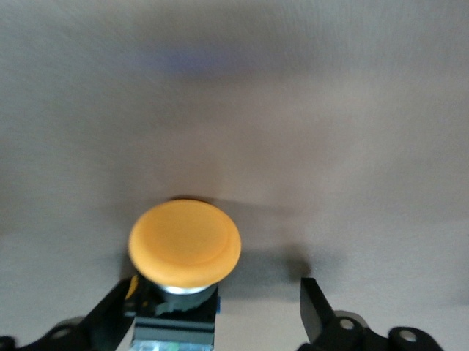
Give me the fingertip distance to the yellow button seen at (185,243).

78 millimetres

